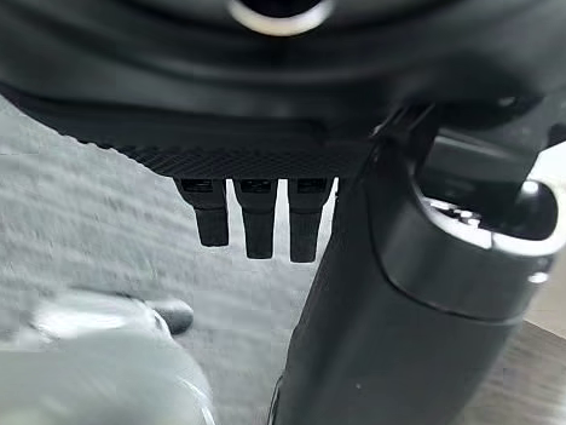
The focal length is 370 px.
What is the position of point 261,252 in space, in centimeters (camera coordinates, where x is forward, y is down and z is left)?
(18.0, 2.0, 1.0)

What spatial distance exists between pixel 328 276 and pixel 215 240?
4.45 inches

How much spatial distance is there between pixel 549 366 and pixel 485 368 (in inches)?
52.64

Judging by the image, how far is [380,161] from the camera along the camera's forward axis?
0.061 meters

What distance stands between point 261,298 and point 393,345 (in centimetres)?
60.8

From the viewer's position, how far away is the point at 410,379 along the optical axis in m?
0.061

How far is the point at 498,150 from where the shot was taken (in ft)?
0.177

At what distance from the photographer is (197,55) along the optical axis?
0.162ft

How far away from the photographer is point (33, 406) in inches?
7.65

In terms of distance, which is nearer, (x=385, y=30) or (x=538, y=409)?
(x=385, y=30)

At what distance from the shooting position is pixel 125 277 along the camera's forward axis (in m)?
0.555

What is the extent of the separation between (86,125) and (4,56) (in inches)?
0.52

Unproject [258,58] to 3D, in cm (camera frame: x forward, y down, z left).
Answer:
(5.0, -2.0, 0.3)

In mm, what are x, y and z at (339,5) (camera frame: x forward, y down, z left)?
(45, -24, -7)

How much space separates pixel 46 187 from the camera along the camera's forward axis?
1.728 ft

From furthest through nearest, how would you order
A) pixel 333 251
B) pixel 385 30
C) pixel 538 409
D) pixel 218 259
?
pixel 538 409
pixel 218 259
pixel 333 251
pixel 385 30

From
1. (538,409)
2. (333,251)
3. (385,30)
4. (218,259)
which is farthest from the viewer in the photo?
(538,409)

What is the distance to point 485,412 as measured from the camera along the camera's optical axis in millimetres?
920

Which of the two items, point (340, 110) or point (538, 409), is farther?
point (538, 409)

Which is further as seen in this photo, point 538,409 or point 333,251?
point 538,409

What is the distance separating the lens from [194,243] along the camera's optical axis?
0.602m

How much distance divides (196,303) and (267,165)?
1.815 ft

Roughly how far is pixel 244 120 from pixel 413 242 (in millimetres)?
31
